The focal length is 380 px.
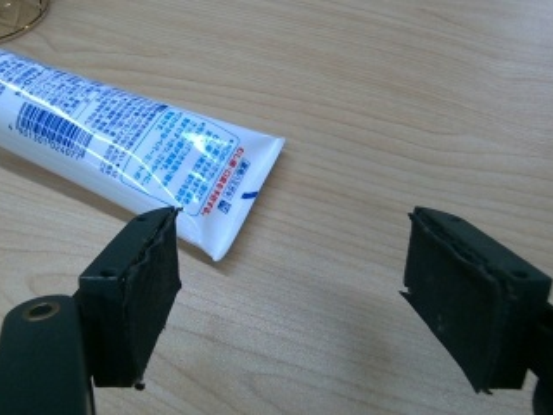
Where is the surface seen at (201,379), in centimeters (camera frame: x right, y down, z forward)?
(-2.4, 5.6, 12.0)

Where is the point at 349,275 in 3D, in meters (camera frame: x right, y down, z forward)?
(0.027, 0.025, 0.139)

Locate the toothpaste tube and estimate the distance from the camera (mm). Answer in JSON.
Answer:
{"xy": [102, 130], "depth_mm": 139}

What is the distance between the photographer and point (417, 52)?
0.206 m

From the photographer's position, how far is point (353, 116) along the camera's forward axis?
0.593 feet

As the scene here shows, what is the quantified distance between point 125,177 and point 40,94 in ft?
0.160

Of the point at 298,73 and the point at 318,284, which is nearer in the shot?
the point at 318,284

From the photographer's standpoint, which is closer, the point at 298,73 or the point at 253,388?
the point at 253,388

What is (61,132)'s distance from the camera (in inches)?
5.45

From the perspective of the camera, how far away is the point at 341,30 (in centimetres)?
21.8

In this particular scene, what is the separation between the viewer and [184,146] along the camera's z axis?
0.474ft

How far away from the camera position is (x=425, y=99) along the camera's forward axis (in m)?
0.187

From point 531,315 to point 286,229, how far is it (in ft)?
0.305

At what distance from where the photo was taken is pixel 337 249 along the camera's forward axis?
0.144 meters

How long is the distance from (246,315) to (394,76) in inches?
5.62

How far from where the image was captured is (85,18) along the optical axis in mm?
227

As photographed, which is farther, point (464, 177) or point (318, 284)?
point (464, 177)

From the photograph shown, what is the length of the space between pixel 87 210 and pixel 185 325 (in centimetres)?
6.7
